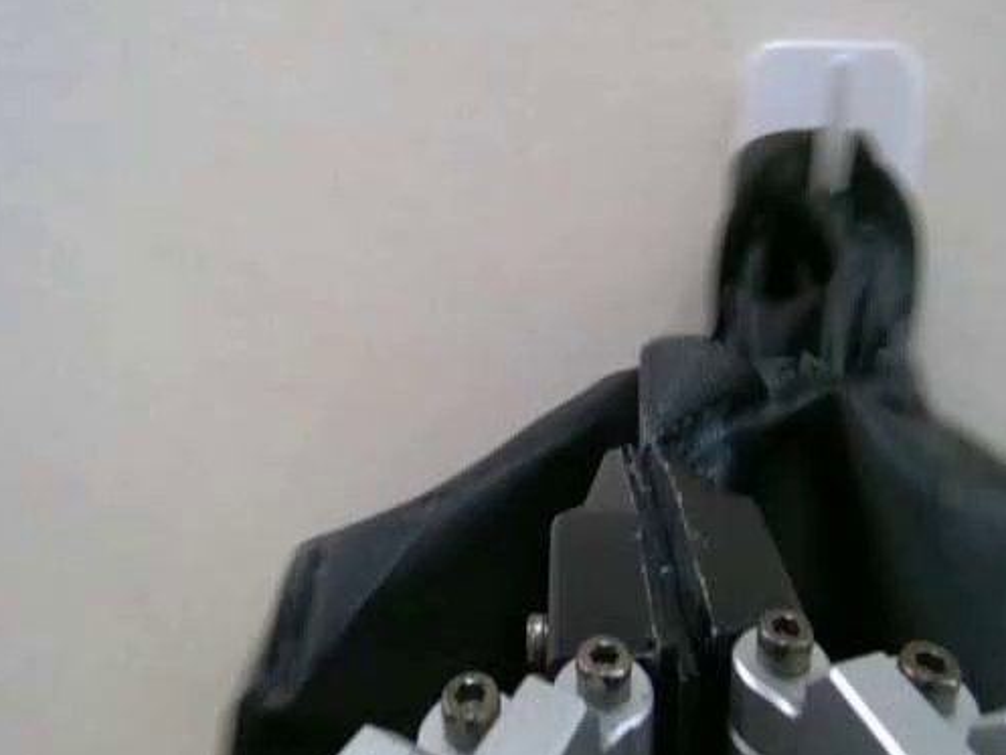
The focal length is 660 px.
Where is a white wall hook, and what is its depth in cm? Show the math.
Pixel: (843, 90)
Endpoints: (743, 116), (921, 116)
Span in the image = 921 - 743 = 178 px
True span: about 5.2 cm
Distance from the camera = focal length * true span / span in the image = 660 * 5.2 / 178 = 19.3 cm
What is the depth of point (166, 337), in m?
0.253
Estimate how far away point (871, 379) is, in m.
0.157
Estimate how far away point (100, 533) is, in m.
0.252
